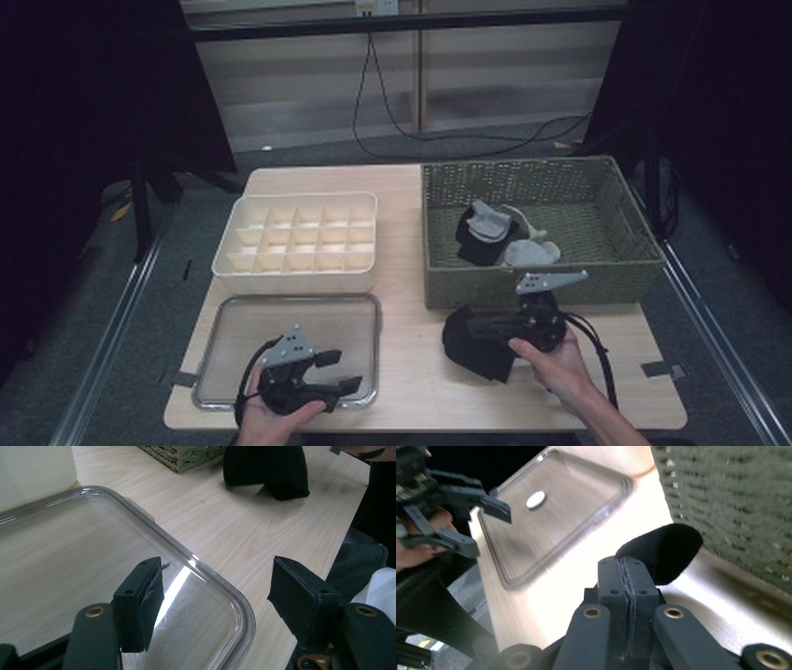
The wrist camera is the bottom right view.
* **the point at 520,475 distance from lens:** 49.5 cm
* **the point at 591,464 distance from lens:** 36.7 cm
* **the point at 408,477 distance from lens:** 25.2 cm
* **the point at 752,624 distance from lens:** 13.9 cm
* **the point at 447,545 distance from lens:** 23.1 cm
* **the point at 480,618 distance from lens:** 130.8 cm
